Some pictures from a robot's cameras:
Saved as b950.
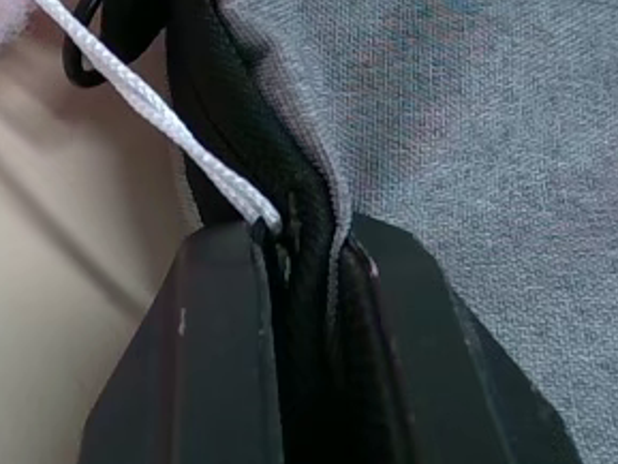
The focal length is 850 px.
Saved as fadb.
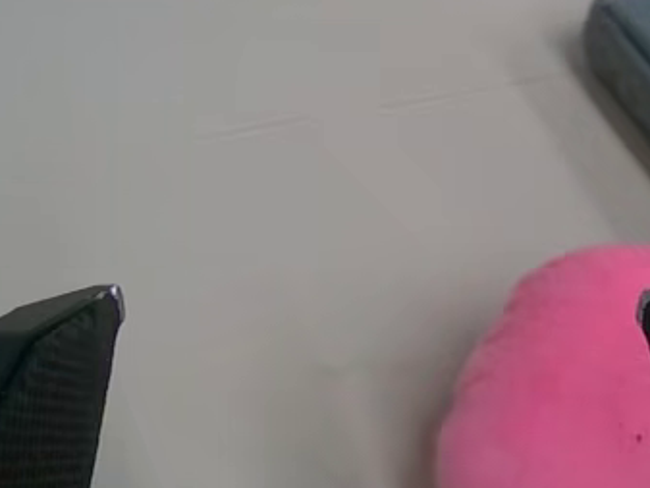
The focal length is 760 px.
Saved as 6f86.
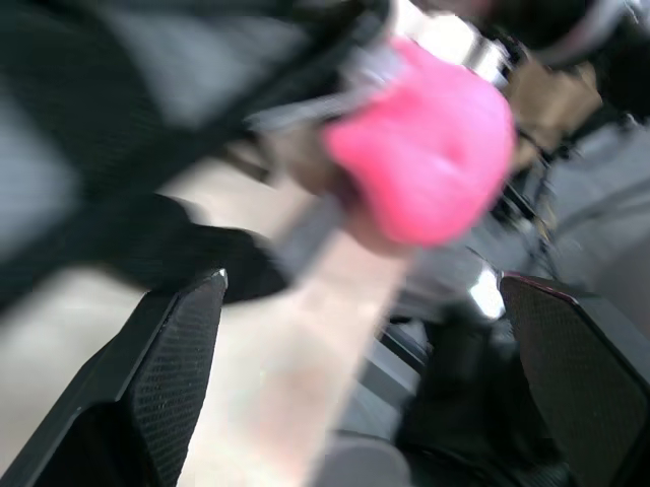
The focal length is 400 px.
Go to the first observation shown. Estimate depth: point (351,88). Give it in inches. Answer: 4.3
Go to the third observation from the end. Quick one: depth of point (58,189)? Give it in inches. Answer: 4.9
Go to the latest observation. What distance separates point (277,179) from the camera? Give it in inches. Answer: 7.0
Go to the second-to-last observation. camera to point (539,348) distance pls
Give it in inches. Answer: 7.0
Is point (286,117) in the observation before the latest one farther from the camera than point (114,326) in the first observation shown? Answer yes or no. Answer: Yes
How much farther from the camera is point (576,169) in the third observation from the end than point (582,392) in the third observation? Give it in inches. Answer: 1.6
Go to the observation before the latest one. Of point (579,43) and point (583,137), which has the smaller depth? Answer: point (583,137)
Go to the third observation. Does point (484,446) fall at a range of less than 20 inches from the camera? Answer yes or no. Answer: Yes
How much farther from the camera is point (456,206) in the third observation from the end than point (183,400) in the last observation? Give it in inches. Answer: 1.1
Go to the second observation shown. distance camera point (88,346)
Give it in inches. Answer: 3.5
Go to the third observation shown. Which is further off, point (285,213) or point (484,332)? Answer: point (484,332)
